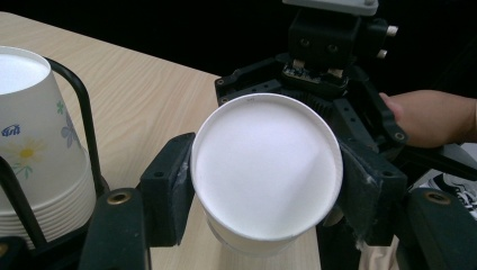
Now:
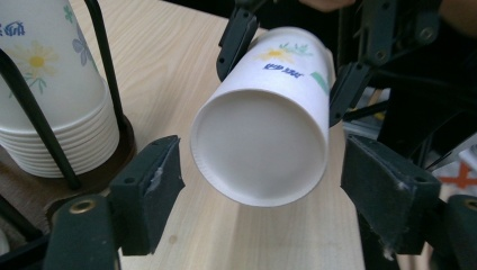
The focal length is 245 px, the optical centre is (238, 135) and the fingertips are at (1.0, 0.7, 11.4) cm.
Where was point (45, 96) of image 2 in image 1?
[29, 180]
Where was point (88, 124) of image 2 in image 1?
[67, 198]
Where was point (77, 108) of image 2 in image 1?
[58, 186]
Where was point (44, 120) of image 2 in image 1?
[25, 201]
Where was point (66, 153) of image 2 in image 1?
[42, 227]
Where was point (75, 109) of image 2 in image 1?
[57, 187]
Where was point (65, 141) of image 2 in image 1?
[43, 216]
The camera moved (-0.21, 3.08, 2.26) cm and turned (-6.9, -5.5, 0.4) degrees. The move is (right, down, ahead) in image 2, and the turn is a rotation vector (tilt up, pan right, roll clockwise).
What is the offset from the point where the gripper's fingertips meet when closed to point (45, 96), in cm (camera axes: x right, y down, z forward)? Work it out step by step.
In image 1: (29, 180)
Lens distortion: small
Without the rotation = (29, 180) rotated by (6.9, 5.5, -0.4) degrees = (69, 149)
Disparity in y = 149 - 96 = 53 px
Pixels from centre = 149 - 135 = 14 px
Depth = (focal length * move down - pixels from centre * move ahead) / disparity = (245 * 3.08 - 14 * 2.26) / 53 = (754.6 - 31.64) / 53 = 722.96 / 53 = 13.6 cm
Right of the camera ~ -10.9 cm
Down from the camera ~ -2.2 cm
Offset = (right, down, depth) - fingertips = (-10.9, -2.2, 13.6) - (1.0, 0.7, 11.4) = (-11.9, -2.9, 2.2) cm
Between the fingers? no
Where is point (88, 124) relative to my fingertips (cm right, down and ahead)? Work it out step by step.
In image 1: (67, 198)
Lens distortion: small
Without the rotation = (67, 198) rotated by (6.9, 5.5, -0.4) degrees = (103, 166)
Disparity in y = 166 - 124 = 42 px
Pixels from centre = 166 - 135 = 31 px
Depth = (focal length * move down - pixels from centre * move ahead) / disparity = (245 * 3.08 - 31 * 2.26) / 42 = (754.6 - 70.06) / 42 = 684.54 / 42 = 16.3 cm
Right of the camera = (x - centre x) * depth / focal length = (88 - 238) * 16.3 / 245 = -10.0 cm
Down from the camera = (y - centre y) * depth / focal length = (124 - 135) * 16.3 / 245 = -0.7 cm
Offset = (right, down, depth) - fingertips = (-10.0, -0.7, 16.3) - (1.0, 0.7, 11.4) = (-11.0, -1.4, 4.9) cm
Between the fingers? no
